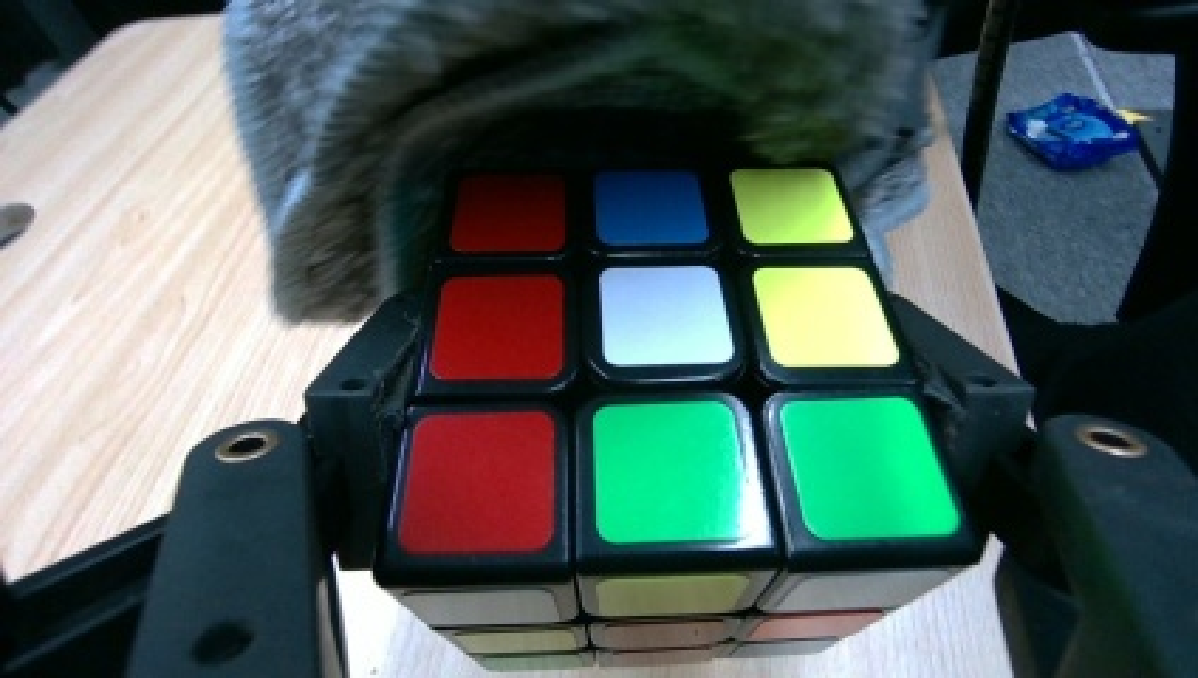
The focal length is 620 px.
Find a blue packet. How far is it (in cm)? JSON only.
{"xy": [1075, 134], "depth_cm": 116.2}
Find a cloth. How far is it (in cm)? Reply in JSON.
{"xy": [741, 77], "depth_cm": 9.9}
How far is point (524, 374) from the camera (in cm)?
7.8
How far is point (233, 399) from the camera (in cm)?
25.1
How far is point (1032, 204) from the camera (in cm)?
112.0
